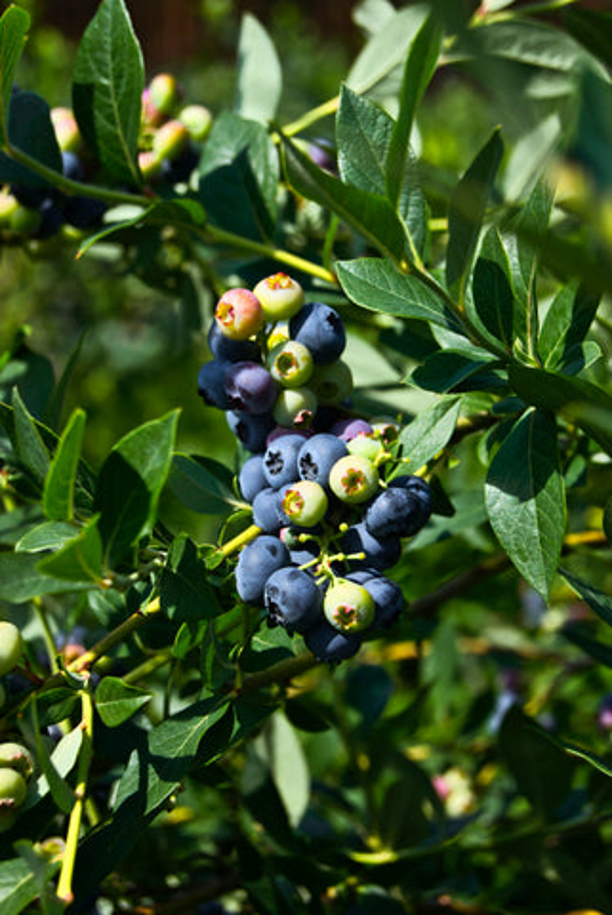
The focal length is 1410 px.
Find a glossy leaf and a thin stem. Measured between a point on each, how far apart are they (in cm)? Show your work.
Glossy leaf: at (410, 101), depth ≈ 31.7 cm
Thin stem: at (79, 799), depth ≈ 32.6 cm
Gap in the image plane ≈ 17.6 cm
Depth gap = 32.6 - 31.7 = 0.9 cm
Total distance = √(gap in the image plane² + depth gap²) = √(17.6² + 0.9²) = 17.6 cm
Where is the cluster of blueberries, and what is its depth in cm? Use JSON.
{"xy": [309, 471], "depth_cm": 33.6}
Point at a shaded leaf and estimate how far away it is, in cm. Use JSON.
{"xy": [529, 498], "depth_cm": 34.5}
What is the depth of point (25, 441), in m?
0.324
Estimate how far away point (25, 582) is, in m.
0.321
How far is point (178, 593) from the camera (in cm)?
32.5
